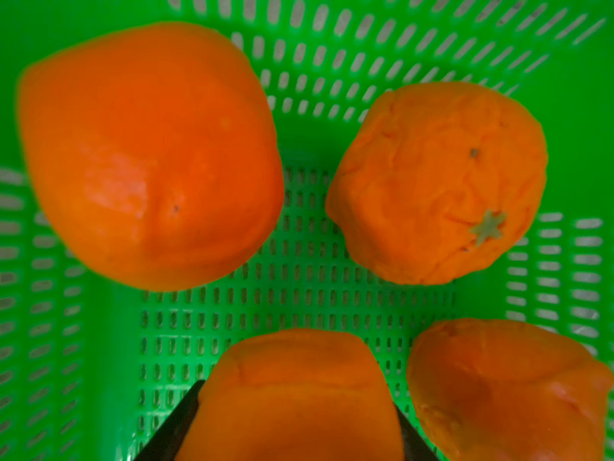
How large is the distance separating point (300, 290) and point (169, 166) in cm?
9.1

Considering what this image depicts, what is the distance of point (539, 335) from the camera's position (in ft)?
0.36

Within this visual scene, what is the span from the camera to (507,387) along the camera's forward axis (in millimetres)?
90

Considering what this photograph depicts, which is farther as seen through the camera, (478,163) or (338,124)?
(338,124)

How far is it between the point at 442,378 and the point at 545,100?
0.11 meters

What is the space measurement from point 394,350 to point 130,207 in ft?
0.46

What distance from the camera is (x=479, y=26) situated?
0.09 meters

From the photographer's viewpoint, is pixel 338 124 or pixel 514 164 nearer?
pixel 514 164

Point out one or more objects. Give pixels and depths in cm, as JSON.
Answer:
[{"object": "green basket", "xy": [304, 304], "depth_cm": 13.4}]

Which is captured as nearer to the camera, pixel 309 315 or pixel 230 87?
pixel 230 87

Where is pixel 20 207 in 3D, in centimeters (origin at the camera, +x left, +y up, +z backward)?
(9.1, 0.7, -7.4)

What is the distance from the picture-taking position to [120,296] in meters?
0.11

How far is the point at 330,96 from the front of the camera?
11.1 cm

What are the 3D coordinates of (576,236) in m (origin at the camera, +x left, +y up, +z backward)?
(-0.118, -0.003, -0.126)

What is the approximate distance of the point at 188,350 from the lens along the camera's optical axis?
12.0 centimetres

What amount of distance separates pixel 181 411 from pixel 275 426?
0.085 ft

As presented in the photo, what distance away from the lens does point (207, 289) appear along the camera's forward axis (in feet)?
0.40

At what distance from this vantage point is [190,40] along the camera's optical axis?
6.3cm
